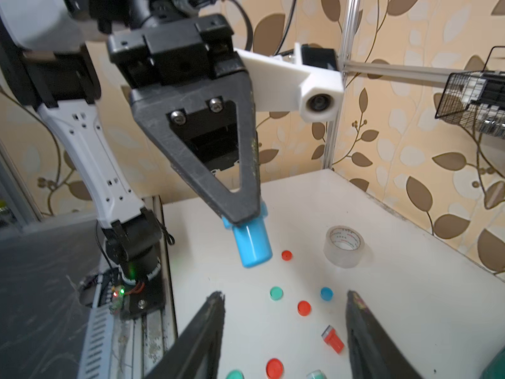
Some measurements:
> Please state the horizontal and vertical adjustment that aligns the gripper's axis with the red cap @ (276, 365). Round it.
left 1 cm, down 31 cm
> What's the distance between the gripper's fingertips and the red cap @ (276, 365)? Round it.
roughly 34 cm
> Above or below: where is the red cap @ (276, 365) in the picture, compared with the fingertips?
below
